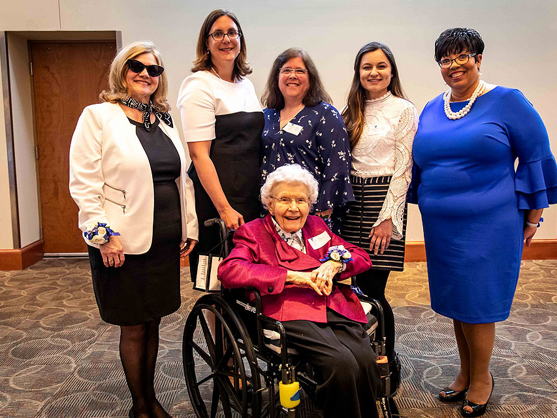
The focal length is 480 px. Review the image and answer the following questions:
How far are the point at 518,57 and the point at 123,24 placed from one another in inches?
153

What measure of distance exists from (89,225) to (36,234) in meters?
3.90

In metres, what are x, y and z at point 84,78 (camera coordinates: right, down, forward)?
(-2.05, -1.38, 5.08)

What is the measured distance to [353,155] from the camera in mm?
2300

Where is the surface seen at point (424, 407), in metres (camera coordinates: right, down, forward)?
(0.68, 0.94, 2.22)

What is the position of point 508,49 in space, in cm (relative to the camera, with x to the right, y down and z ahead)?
(229, -158, 467)

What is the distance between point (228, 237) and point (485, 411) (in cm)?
143

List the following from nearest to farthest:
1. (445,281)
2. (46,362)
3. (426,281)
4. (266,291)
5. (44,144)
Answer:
(266,291) → (445,281) → (46,362) → (426,281) → (44,144)

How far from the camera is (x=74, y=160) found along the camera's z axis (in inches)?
72.5

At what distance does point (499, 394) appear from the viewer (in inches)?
91.5

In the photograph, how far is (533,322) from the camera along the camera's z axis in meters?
3.22

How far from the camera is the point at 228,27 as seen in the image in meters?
2.17

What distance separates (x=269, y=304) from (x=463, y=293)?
898mm

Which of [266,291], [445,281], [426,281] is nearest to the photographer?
[266,291]

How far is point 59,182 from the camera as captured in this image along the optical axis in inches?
207

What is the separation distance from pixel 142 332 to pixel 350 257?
3.11 ft

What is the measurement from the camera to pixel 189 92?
219 cm

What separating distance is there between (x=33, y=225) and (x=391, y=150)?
429 centimetres

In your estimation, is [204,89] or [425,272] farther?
[425,272]

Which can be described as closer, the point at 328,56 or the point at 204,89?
the point at 204,89

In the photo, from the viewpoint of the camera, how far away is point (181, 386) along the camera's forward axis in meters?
2.48

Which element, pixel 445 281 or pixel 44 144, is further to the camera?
pixel 44 144

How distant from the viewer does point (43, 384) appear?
8.27ft
